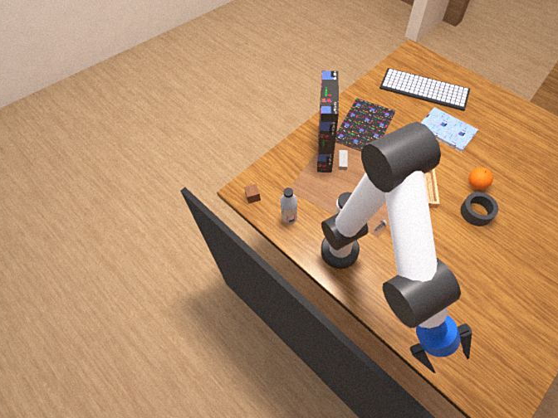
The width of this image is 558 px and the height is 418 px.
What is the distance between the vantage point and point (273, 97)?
270.6cm

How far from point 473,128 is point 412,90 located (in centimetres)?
29.5

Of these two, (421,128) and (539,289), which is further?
(539,289)

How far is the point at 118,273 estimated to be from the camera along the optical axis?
6.840 feet

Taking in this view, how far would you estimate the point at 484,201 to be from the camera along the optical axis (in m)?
1.289

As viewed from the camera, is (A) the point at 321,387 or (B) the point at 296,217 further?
(A) the point at 321,387

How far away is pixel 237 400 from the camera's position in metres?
1.740

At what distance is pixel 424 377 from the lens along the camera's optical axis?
1.050 meters

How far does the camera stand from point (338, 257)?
1202mm

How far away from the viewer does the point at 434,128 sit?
1.480 metres

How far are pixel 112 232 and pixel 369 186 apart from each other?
1844mm

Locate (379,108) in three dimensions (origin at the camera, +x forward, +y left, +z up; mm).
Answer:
(1549, -413, 412)

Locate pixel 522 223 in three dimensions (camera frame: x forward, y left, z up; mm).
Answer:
(1267, -829, -49)

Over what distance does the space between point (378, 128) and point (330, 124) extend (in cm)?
38.2

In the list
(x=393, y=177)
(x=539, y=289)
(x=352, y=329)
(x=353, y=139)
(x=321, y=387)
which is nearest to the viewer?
(x=393, y=177)

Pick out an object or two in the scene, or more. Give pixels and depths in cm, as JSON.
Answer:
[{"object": "box", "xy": [328, 120], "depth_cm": 117.9}, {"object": "book", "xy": [364, 124], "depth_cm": 150.7}, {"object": "keyboard", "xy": [425, 89], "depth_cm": 158.7}, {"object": "bottle", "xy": [289, 206], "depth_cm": 121.2}]

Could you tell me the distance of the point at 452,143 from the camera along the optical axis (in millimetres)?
1436

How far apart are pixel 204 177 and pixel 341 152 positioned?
1174mm
